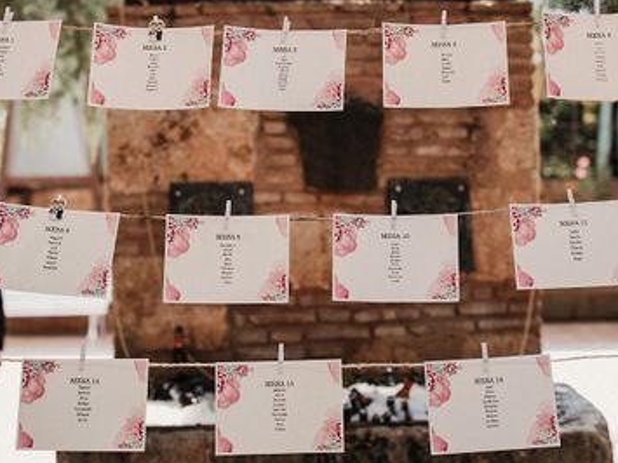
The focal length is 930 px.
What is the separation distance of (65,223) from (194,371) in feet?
6.02

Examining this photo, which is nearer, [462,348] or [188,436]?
[188,436]

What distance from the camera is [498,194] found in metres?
4.38

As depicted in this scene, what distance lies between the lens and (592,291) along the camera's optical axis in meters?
12.3

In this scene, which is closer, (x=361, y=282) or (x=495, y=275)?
(x=361, y=282)

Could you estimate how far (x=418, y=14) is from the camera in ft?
14.2

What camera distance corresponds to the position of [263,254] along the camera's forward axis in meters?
2.54

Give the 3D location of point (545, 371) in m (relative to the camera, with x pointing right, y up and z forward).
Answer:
(0.65, -0.39, 2.55)

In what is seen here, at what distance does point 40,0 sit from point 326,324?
2.97 m

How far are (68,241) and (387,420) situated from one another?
1411 mm

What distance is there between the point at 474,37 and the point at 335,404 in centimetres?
109

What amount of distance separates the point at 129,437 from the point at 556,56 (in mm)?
1566

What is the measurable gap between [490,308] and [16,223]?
8.32 feet

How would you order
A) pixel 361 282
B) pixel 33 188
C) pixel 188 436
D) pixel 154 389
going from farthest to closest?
pixel 33 188
pixel 154 389
pixel 188 436
pixel 361 282

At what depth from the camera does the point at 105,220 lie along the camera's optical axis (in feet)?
8.22

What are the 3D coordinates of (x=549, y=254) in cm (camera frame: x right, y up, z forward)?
(65, -6, 249)

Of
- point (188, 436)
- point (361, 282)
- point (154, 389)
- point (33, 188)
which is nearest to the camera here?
point (361, 282)

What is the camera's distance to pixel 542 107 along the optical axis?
12.4m

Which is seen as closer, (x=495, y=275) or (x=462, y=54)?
(x=462, y=54)

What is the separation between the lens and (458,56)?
8.43ft

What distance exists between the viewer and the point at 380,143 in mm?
4360

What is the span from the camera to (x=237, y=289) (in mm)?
2531

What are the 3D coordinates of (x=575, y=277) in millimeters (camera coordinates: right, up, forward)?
(710, -123, 2459)
